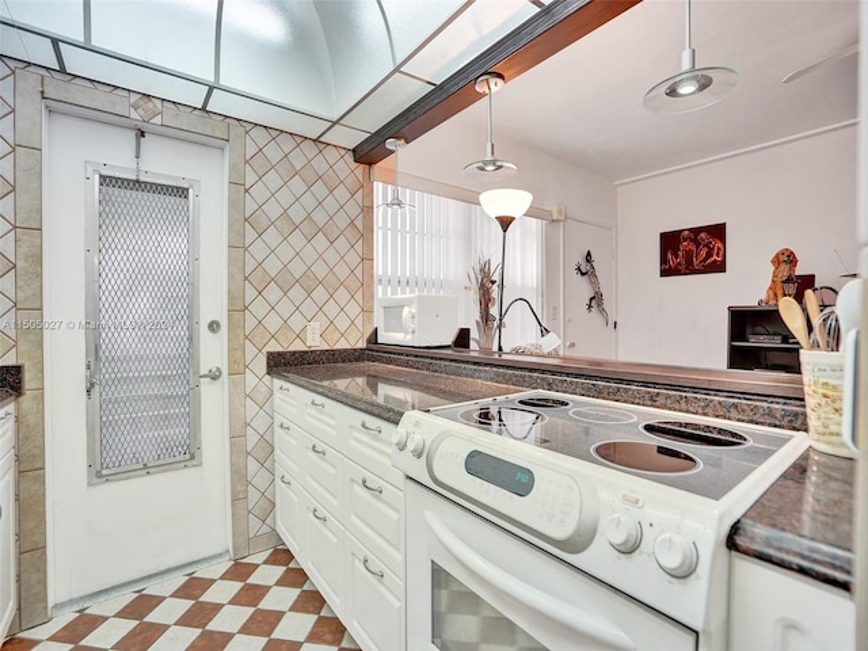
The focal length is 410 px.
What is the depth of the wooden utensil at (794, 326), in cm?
91.0
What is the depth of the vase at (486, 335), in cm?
270.5
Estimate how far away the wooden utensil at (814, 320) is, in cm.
87.5
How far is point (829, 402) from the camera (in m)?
0.813
